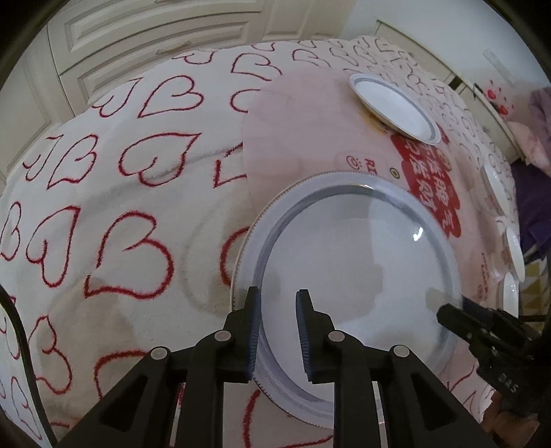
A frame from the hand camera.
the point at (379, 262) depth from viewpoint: 16.7 centimetres
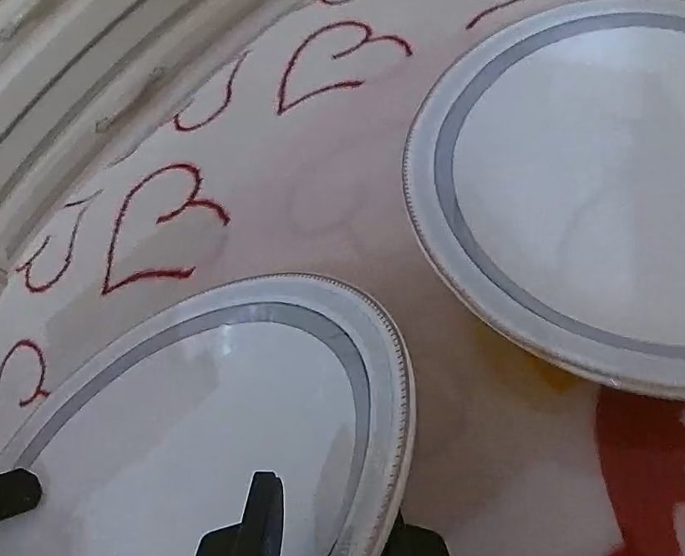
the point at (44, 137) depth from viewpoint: 64.2 centimetres
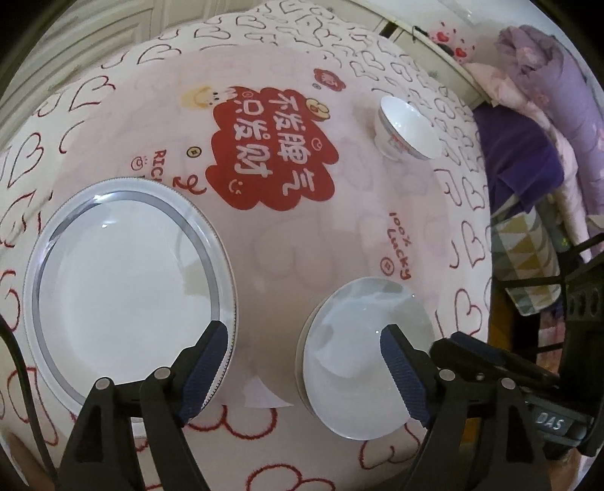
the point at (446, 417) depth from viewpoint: 4.8 centimetres
